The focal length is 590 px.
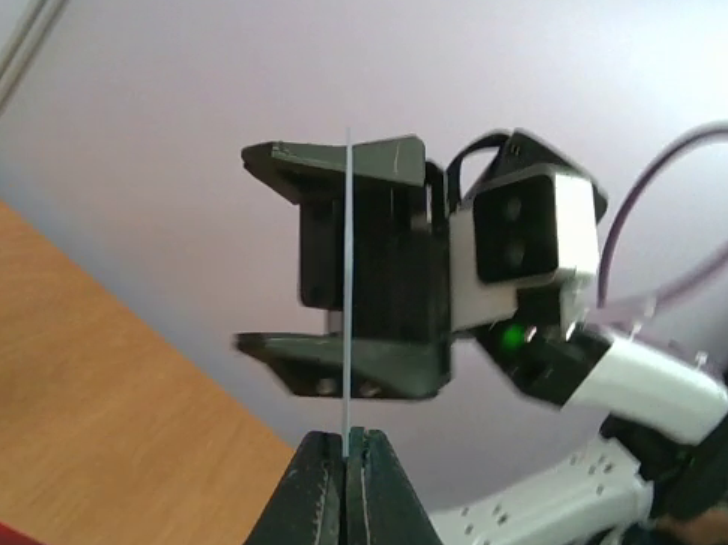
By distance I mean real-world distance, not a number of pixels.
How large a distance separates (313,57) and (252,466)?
1.675 feet

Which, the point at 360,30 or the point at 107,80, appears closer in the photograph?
the point at 360,30

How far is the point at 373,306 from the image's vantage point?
26.0cm

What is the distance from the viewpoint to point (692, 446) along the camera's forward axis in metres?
0.467

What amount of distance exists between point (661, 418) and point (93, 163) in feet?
2.437

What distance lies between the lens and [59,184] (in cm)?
80.9

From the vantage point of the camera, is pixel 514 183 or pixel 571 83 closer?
pixel 514 183

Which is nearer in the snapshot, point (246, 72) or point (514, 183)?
point (514, 183)

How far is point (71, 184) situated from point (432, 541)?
869 mm

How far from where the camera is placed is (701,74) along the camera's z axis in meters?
0.681

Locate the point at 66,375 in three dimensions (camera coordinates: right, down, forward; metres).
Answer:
(-0.313, 0.108, 0.604)

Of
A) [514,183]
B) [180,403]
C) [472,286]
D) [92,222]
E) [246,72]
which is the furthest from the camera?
[92,222]

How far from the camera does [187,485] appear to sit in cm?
59.5

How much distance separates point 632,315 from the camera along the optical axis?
1.591 ft

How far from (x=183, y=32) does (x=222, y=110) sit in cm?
11.5

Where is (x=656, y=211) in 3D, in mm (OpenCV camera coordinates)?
(351, -73, 713)

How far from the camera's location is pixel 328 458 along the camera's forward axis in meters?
0.084

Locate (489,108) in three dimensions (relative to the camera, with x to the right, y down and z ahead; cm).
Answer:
(15.3, -20.1, 72.0)

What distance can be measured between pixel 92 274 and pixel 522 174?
0.742 m

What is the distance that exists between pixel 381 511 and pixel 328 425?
0.766 meters

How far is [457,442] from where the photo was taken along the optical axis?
0.800m

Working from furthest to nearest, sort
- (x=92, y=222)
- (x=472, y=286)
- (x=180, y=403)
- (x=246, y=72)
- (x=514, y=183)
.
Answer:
(x=92, y=222)
(x=246, y=72)
(x=180, y=403)
(x=472, y=286)
(x=514, y=183)

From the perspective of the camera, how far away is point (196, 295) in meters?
0.803
